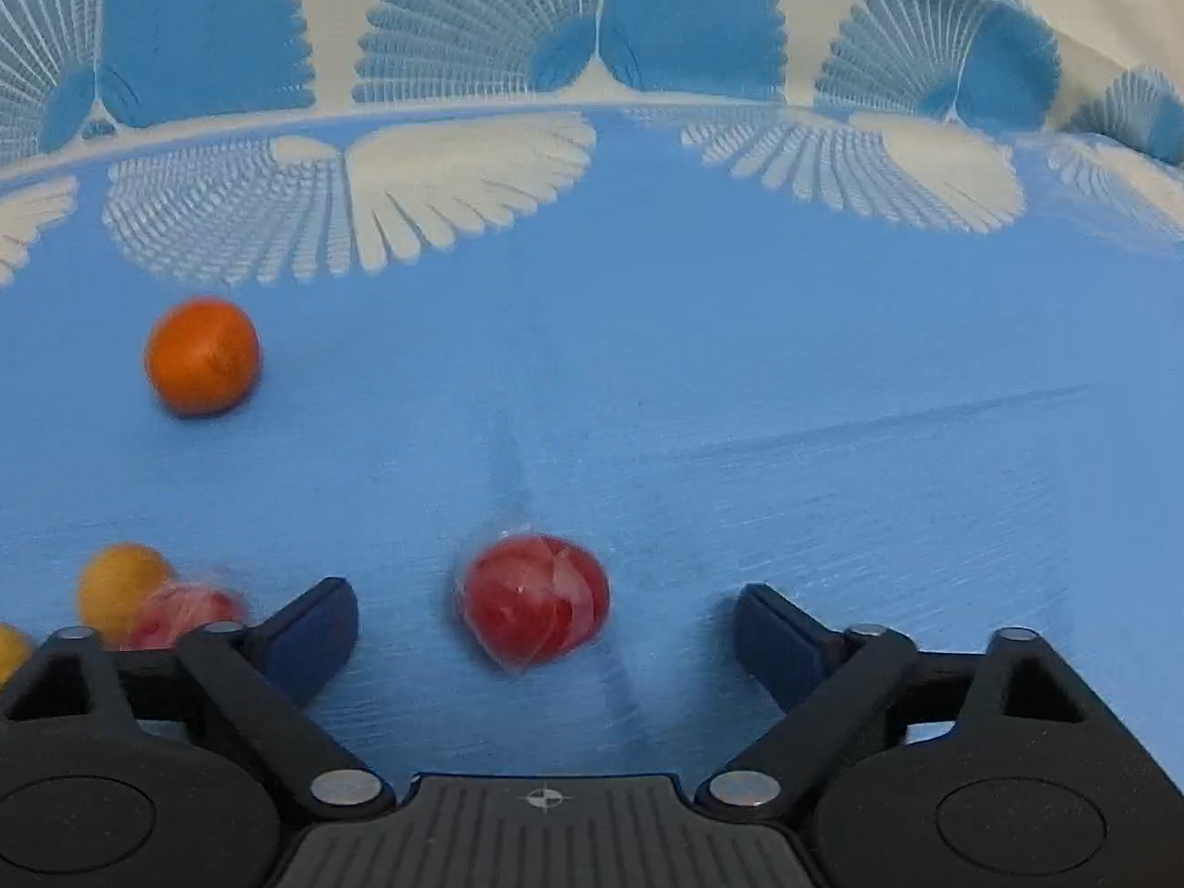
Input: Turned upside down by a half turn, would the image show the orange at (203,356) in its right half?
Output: yes
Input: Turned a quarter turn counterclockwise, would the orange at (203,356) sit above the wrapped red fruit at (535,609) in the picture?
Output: no
